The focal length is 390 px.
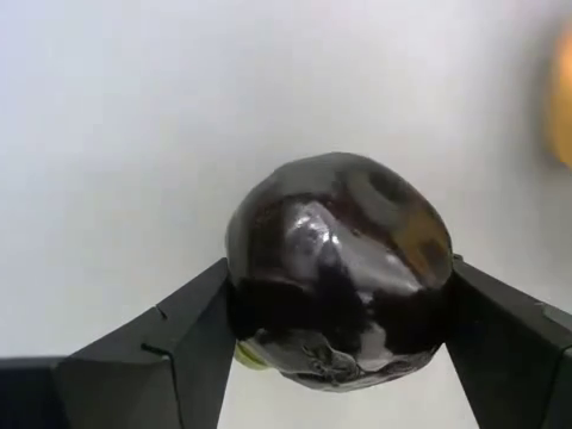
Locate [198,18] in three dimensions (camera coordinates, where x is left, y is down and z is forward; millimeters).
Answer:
(31, -69, 138)

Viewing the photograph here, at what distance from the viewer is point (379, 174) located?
0.311 feet

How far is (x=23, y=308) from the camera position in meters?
0.154

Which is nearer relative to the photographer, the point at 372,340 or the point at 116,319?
the point at 372,340

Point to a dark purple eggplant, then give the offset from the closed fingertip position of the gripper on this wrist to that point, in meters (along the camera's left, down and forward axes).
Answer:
(342, 268), offset (0.005, -0.006, -0.026)

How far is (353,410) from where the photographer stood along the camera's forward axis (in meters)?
0.172

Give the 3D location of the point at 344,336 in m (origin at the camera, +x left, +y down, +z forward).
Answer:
(-0.013, 0.026, 0.083)

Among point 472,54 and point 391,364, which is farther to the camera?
point 472,54

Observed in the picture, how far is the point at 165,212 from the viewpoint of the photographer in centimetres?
15.0

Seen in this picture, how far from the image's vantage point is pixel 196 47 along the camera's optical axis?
14.0 cm

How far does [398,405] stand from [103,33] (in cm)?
19.2

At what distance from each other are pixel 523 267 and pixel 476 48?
0.315ft

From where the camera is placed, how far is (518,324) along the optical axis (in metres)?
0.066

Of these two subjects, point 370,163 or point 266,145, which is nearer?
point 370,163

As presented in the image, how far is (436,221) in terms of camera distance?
0.310 ft

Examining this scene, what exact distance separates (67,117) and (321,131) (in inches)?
3.60

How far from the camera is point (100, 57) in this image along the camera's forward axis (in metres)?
0.138
